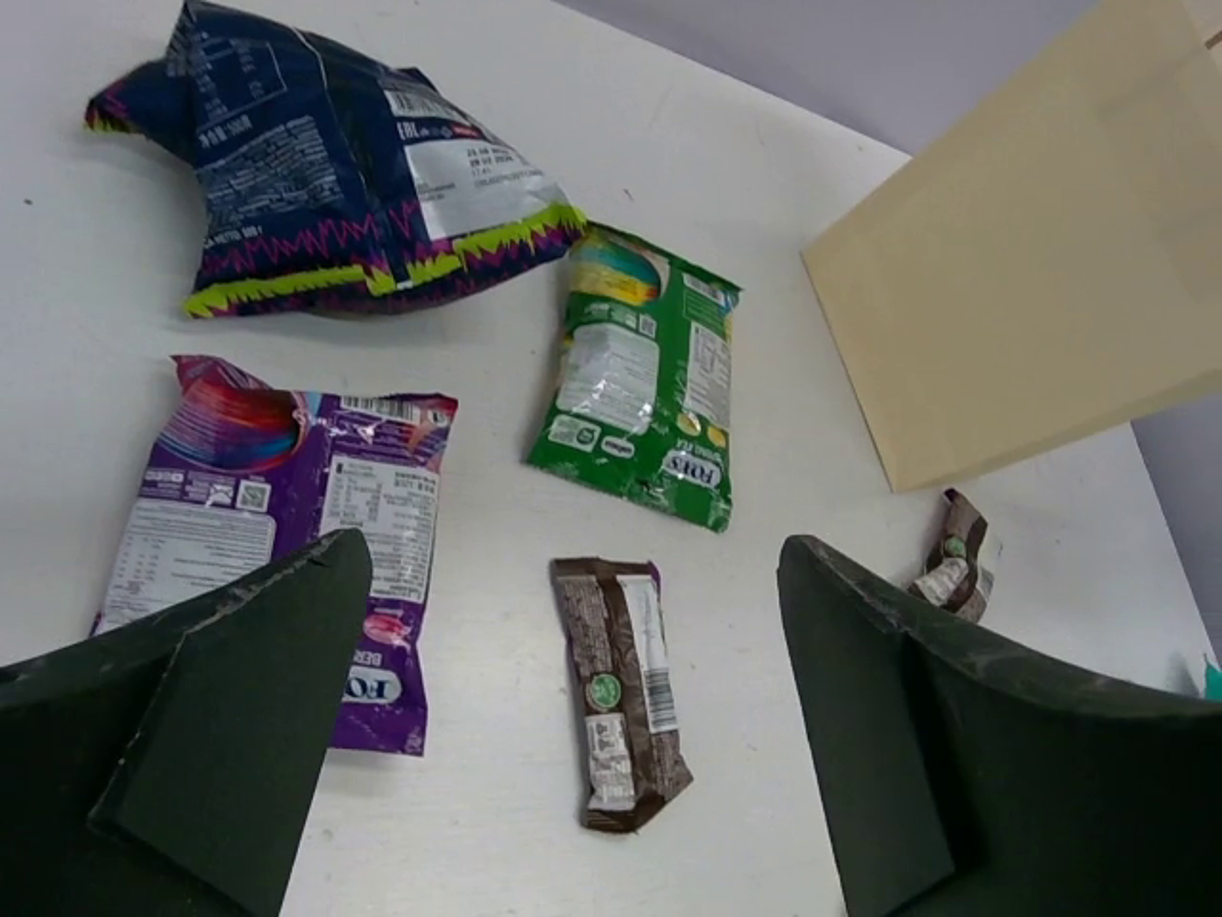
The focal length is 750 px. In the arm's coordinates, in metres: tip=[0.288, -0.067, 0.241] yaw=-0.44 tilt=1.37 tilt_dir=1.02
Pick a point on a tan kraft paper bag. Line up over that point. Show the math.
Tan kraft paper bag: pixel (1020, 295)
Going straight down, the gripper lands at: (339, 703)
Gap right in the image ≈ 0.325 m
Gap up in the image ≈ 0.239 m
Image right, in the arm's axes = (cos(yaw), sin(yaw)) = (cos(-0.44), sin(-0.44)) = (0.905, -0.426)
Image up, in the arm's axes = (-sin(yaw), cos(yaw)) = (0.426, 0.905)
Move = gap right × image right + gap up × image up = 0.325 × (0.905, -0.426) + 0.239 × (0.426, 0.905) = (0.396, 0.078) m
Goal = tip + move = (0.288, -0.067) + (0.396, 0.078) = (0.684, 0.011) m
Distance to move = √(0.396² + 0.078²) = 0.404 m
Lined up before moving (within 0.02 m)? 0.404 ≥ 0.02, so no
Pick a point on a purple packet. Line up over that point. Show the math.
Purple packet: pixel (256, 469)
Going straight down, the gripper lands at: (339, 703)
Gap right in the image ≈ -0.054 m
Gap up in the image ≈ 0.085 m
Image right, in the arm's axes = (cos(yaw), sin(yaw)) = (cos(-0.44), sin(-0.44)) = (0.905, -0.426)
Image up, in the arm's axes = (-sin(yaw), cos(yaw)) = (0.426, 0.905)
Move = gap right × image right + gap up × image up = -0.054 × (0.905, -0.426) + 0.085 × (0.426, 0.905) = (-0.013, 0.100) m
Goal = tip + move = (0.288, -0.067) + (-0.013, 0.100) = (0.275, 0.033) m
Distance to move = √((-0.013)² + 0.100²) = 0.101 m
Lined up before moving (within 0.02 m)? 0.101 ≥ 0.02, so no
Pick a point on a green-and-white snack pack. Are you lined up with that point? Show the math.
Green-and-white snack pack: pixel (638, 419)
Going straight down, the gripper lands at: (339, 703)
Gap right in the image ≈ 0.136 m
Gap up in the image ≈ 0.165 m
Image right, in the arm's axes = (cos(yaw), sin(yaw)) = (cos(-0.44), sin(-0.44)) = (0.905, -0.426)
Image up, in the arm's axes = (-sin(yaw), cos(yaw)) = (0.426, 0.905)
Move = gap right × image right + gap up × image up = 0.136 × (0.905, -0.426) + 0.165 × (0.426, 0.905) = (0.193, 0.091) m
Goal = tip + move = (0.288, -0.067) + (0.193, 0.091) = (0.481, 0.024) m
Distance to move = √(0.193² + 0.091²) = 0.213 m
Lined up (within 0.02 m)? 0.213 ≥ 0.02, so no
